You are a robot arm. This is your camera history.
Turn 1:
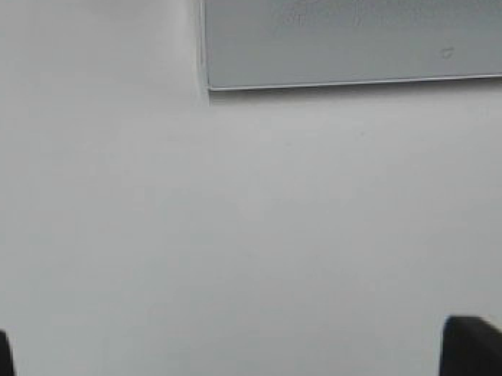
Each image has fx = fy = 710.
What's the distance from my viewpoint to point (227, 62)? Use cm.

roughly 50.5 cm

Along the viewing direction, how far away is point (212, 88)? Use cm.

roughly 52.1 cm

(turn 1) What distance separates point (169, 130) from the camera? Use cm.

roughly 51.8 cm

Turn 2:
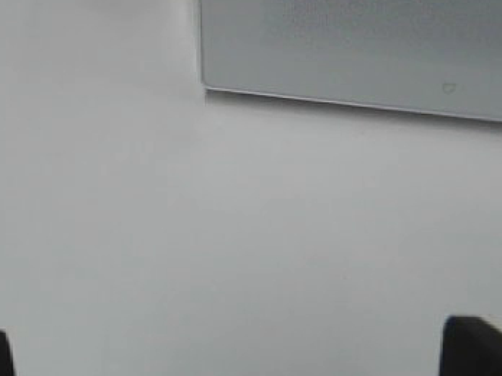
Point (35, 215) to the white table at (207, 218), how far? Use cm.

roughly 11.3 cm

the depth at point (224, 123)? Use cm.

roughly 52.3 cm

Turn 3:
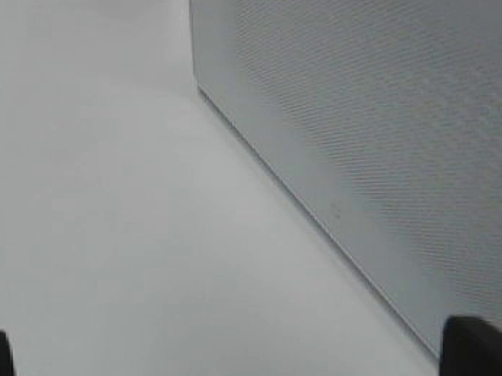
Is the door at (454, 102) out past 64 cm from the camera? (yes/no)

no

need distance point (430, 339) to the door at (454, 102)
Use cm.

roughly 14.7 cm

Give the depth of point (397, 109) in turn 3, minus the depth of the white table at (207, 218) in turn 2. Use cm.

-14.3 cm

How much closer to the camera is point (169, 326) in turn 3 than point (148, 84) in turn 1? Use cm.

14.3 cm

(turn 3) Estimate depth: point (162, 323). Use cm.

roughly 41.0 cm

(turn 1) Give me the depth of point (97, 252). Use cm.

roughly 44.4 cm

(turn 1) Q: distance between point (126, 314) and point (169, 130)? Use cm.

roughly 15.7 cm

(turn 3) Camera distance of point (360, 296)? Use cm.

roughly 42.4 cm

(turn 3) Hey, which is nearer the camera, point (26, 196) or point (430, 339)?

point (430, 339)

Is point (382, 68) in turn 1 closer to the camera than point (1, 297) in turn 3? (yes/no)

no

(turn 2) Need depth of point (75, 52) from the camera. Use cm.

roughly 57.9 cm

